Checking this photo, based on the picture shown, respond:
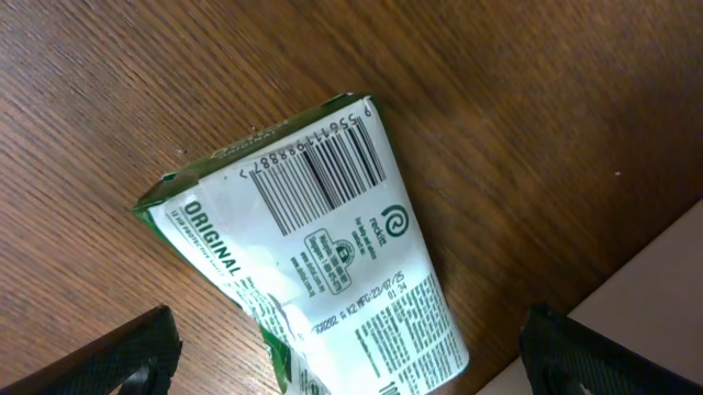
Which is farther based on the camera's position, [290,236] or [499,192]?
[499,192]

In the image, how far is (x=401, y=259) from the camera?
0.08 metres

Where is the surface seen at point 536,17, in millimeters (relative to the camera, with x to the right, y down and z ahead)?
(55, -54, 105)

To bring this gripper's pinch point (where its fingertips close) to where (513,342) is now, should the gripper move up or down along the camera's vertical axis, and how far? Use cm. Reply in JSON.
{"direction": "down", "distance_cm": 2.3}

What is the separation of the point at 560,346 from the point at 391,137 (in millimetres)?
68

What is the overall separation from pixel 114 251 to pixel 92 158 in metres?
0.03

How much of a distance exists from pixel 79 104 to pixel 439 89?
9.8 cm

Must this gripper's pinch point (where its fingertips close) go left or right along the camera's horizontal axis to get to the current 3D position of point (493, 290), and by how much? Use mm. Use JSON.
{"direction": "right", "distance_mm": 52}

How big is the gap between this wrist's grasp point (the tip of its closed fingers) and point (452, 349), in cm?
3.1

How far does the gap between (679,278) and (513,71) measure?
0.294 feet

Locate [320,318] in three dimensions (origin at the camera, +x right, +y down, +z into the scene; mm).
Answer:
(-7, 26, 78)

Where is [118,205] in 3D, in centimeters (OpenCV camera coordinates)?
(-6.6, 0.2, 10.0)

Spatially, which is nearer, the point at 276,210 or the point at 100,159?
the point at 276,210

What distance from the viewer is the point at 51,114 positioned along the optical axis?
0.09 metres

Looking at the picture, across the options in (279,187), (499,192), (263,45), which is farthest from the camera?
(499,192)

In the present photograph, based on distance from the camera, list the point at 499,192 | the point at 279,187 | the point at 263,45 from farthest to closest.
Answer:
1. the point at 499,192
2. the point at 263,45
3. the point at 279,187

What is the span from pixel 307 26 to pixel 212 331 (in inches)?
3.85

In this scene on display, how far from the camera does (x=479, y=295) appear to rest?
5.08 inches

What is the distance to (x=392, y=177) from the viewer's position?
7.9 cm

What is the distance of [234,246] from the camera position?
72 mm

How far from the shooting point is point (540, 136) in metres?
0.12

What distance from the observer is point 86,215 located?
10.0cm

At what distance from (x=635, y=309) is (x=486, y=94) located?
0.296 ft

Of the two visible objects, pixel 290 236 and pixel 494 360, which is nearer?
pixel 290 236

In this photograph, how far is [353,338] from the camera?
8.2 cm

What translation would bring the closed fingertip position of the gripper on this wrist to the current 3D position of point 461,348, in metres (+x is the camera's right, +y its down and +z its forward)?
(0.033, 0.010, 0.008)

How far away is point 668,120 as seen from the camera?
0.399 ft
